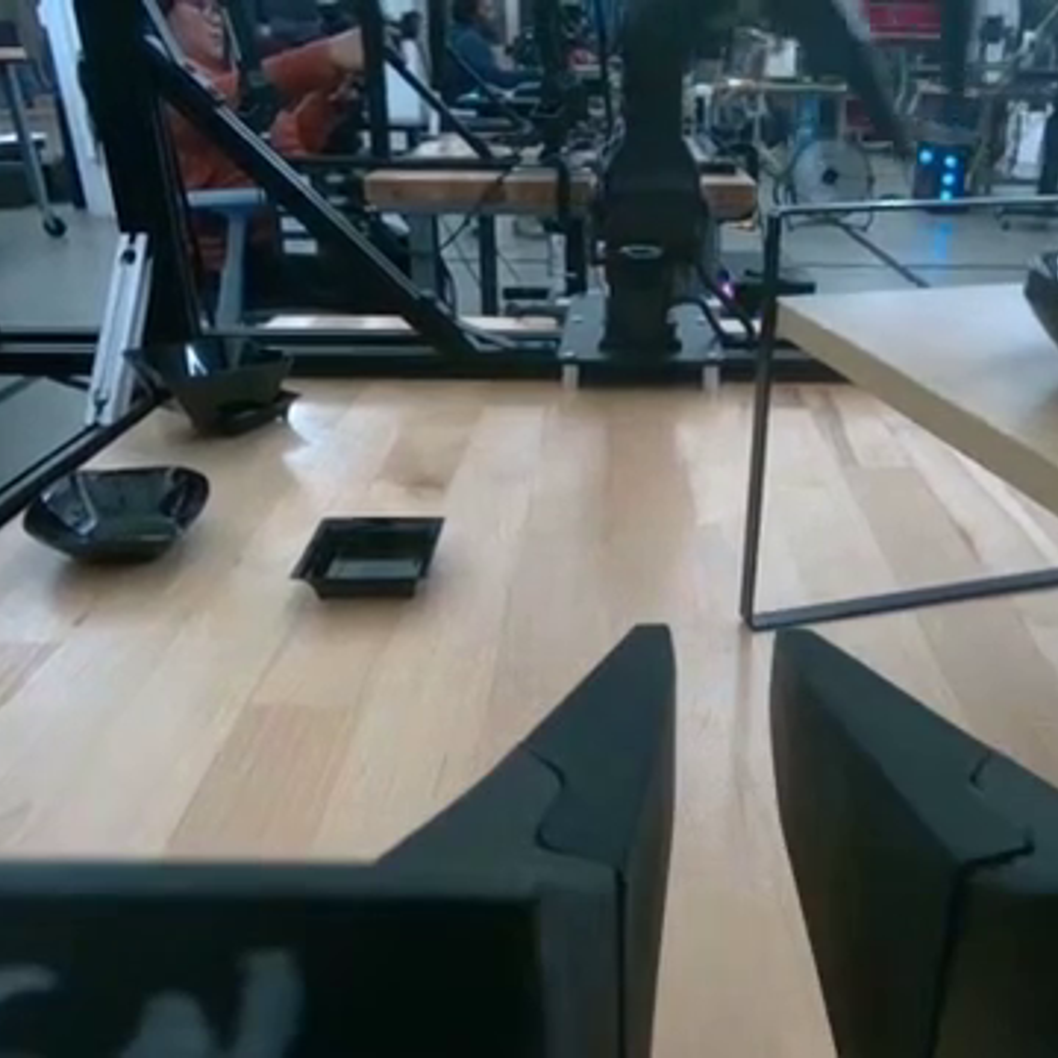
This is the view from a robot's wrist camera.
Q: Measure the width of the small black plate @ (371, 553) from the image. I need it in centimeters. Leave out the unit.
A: 6.7
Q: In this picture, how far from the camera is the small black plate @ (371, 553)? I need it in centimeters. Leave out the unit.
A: 52.3
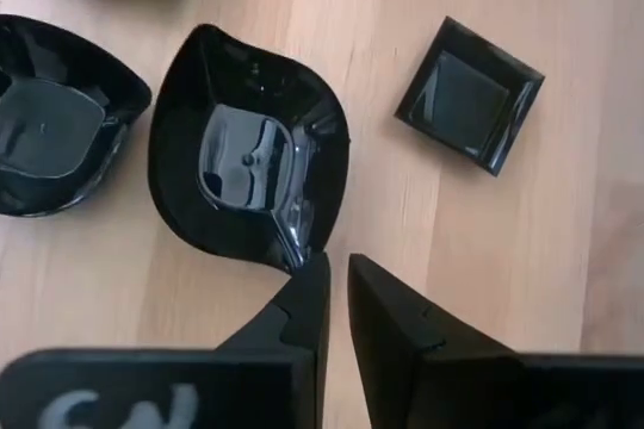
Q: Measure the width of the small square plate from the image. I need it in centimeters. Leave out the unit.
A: 6.1
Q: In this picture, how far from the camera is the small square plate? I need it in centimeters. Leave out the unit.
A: 20.6
